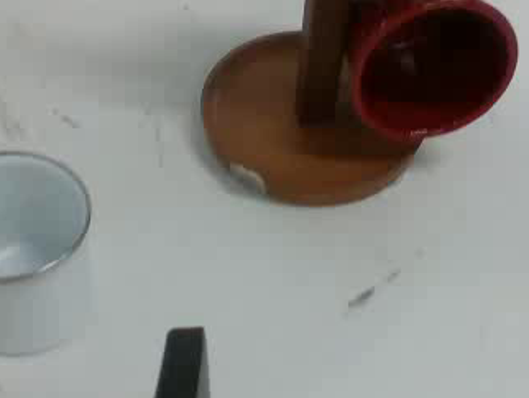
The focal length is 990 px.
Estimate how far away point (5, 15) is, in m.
0.706
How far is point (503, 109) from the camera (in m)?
0.678
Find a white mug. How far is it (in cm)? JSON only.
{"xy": [5, 217], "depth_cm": 55.5}
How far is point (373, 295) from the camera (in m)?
0.578
